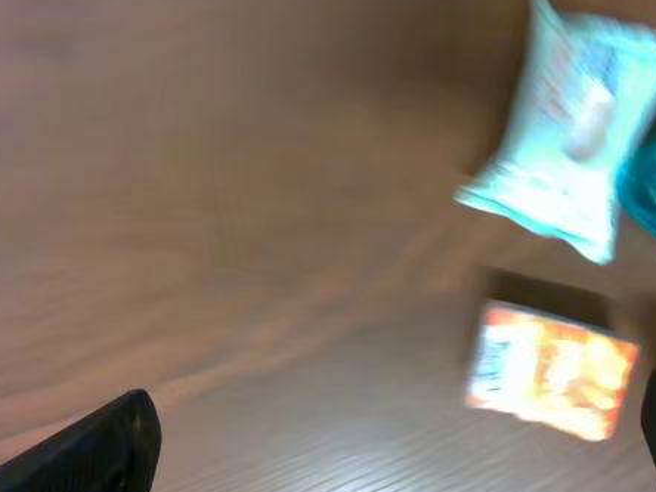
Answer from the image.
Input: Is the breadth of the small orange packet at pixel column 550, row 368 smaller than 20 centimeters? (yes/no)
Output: Yes
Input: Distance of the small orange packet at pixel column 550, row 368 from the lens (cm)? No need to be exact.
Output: 25 centimeters
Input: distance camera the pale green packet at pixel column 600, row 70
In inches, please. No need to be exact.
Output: 10 inches
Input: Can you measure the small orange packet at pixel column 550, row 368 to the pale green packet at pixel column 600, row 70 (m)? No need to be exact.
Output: 0.16 meters
